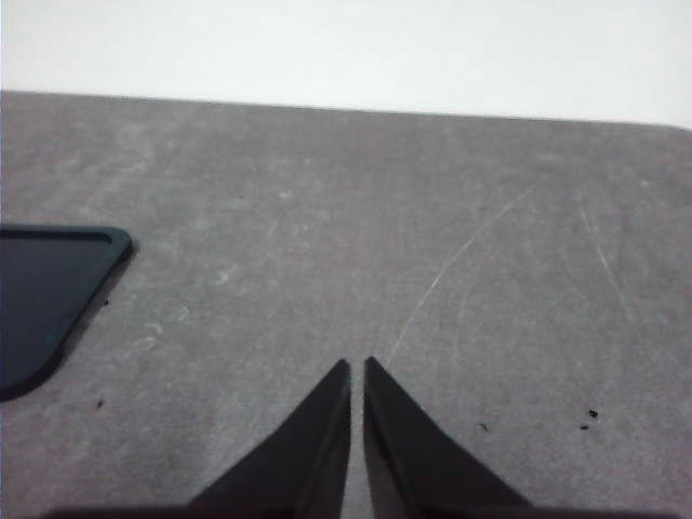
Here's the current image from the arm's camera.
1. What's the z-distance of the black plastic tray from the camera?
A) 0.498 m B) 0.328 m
B)
